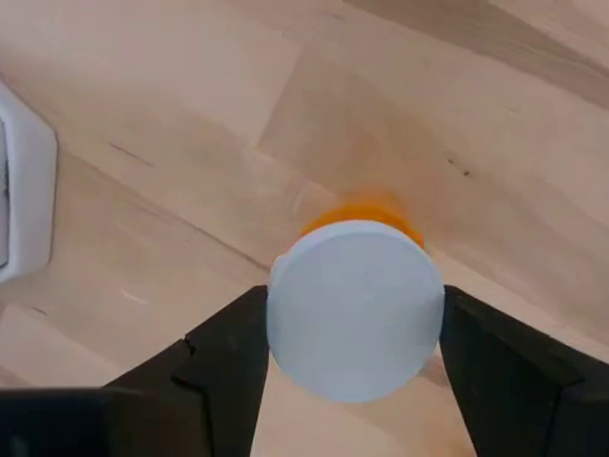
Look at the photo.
**Next: the surface at (x=64, y=145) or the surface at (x=298, y=286), which is closer to the camera? Return JSON.**
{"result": "surface at (x=298, y=286)"}

**distance from camera to the surface at (x=499, y=94), in inches? Return JSON.**
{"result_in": 6.3}

**what's the real distance the surface at (x=298, y=286) to the surface at (x=499, y=94)
(Unit: inches) Return JSON.**
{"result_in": 4.7}

**In this image, is the surface at (x=170, y=230) over 5 inches away from the camera? Return JSON.**
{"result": true}

**From the camera, how far is the surface at (x=312, y=339), in inches? Return JSON.**
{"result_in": 4.0}

**Which is nearer to the camera, would you say: the surface at (x=333, y=273) or the surface at (x=62, y=179)? Return JSON.**
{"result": "surface at (x=333, y=273)"}

